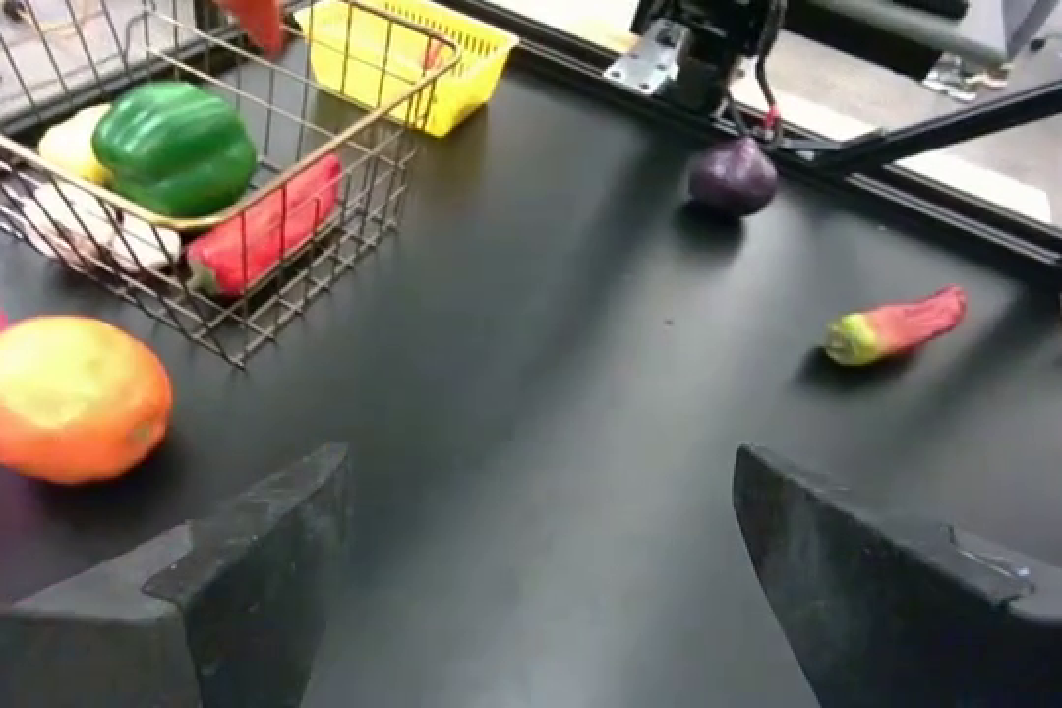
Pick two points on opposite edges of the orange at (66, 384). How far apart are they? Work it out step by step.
Real size ≈ 6.9 cm
Opposite edges: (66, 317), (66, 482)
Apparent size = 482 − 317 = 165 px
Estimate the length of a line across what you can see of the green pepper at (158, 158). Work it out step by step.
Real size ≈ 8.2 cm
Opposite edges: (113, 181), (240, 118)
Apparent size = √((240 − 113)² + (181 − 118)²) = 142 px
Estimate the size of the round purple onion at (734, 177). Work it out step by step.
Real size ≈ 6.5 cm
Opposite edges: (689, 177), (777, 177)
Apparent size = 777 − 689 = 88 px
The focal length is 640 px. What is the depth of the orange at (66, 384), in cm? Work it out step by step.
Distance from the camera = focal length × real size ÷ apparent size = 640 × 6.9 ÷ 165 = 26.8 cm
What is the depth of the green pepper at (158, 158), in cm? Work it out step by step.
Distance from the camera = focal length × real size ÷ apparent size = 640 × 8.2 ÷ 142 = 37.0 cm
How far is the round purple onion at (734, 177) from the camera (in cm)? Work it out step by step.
Distance from the camera = focal length × real size ÷ apparent size = 640 × 6.5 ÷ 88 = 47.3 cm
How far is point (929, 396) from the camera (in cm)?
42.5
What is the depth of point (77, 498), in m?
0.288
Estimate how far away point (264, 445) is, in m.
0.321
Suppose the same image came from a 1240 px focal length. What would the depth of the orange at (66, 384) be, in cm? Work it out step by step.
Distance from the camera = focal length × real size ÷ apparent size = 1240 × 6.9 ÷ 165 = 51.9 cm
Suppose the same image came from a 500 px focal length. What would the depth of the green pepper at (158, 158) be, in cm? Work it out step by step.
Distance from the camera = focal length × real size ÷ apparent size = 500 × 8.2 ÷ 142 = 28.9 cm
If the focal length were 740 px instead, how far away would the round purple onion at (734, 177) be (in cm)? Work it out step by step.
Distance from the camera = focal length × real size ÷ apparent size = 740 × 6.5 ÷ 88 = 54.7 cm
